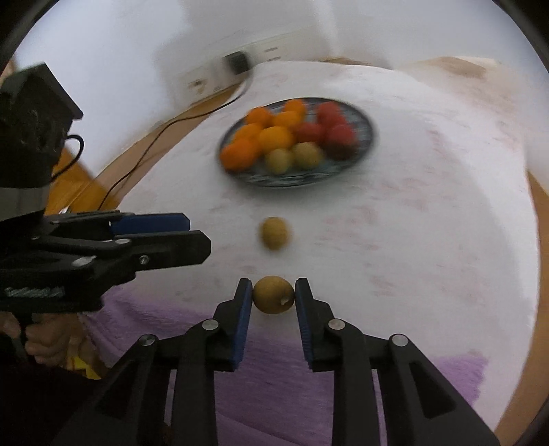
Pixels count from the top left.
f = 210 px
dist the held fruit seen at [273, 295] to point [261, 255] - 5.1 centimeters
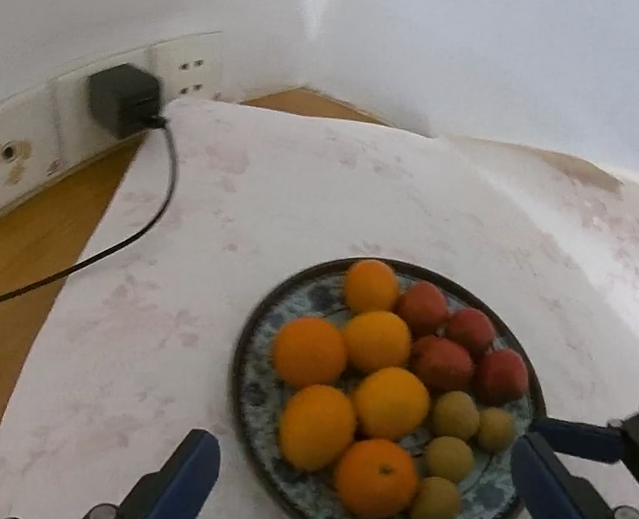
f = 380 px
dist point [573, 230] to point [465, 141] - 15.6 centimeters
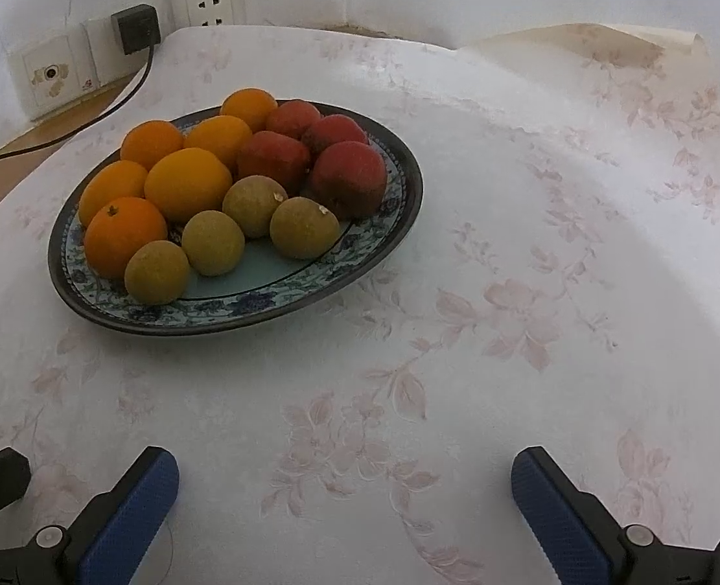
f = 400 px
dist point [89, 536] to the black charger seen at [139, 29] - 39.4 centimeters
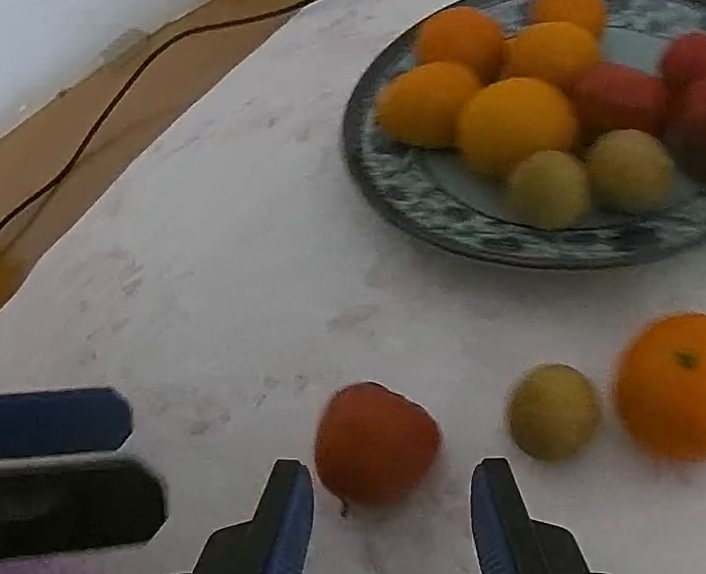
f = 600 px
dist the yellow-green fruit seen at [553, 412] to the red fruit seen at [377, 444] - 4.2 centimeters
